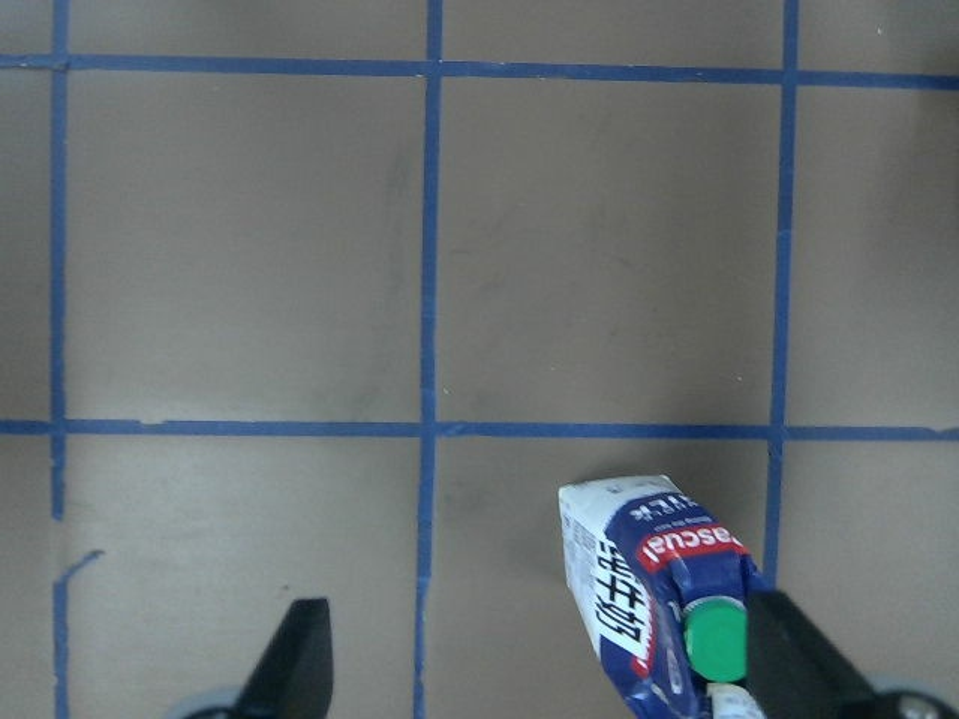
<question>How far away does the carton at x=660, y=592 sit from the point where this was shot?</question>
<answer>11.7 inches</answer>
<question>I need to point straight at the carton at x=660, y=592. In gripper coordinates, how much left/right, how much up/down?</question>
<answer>2.5 inches to the right and 2.2 inches down</answer>
